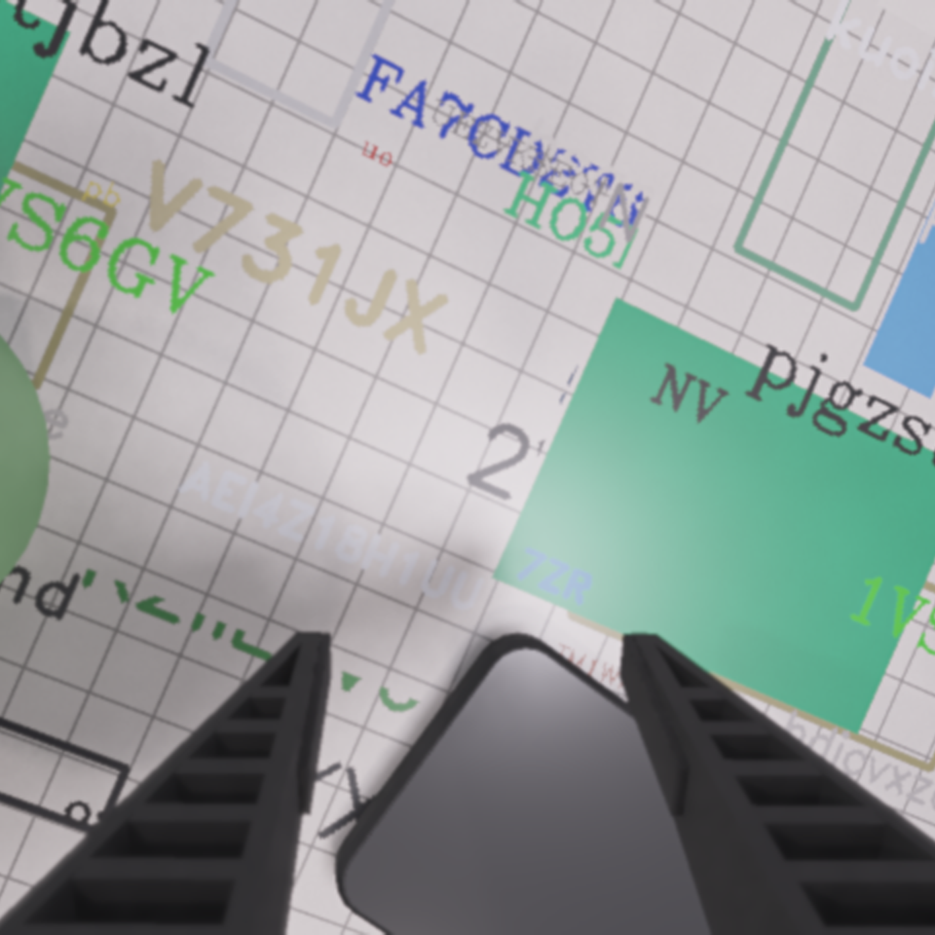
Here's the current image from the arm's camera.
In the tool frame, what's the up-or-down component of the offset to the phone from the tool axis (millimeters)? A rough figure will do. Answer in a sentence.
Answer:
On the wrist cam picture, the phone is away from where the fingers aim, vertically, by 58 mm down.
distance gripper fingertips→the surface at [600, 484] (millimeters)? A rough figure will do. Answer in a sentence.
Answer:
The surface at [600, 484] sits 67 mm from the gripper's fingertips.
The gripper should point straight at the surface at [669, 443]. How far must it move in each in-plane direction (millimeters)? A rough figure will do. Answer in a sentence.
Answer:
Relative to where the gripper currently aims, the surface at [669, 443] lies 46 mm right and 13 mm up.
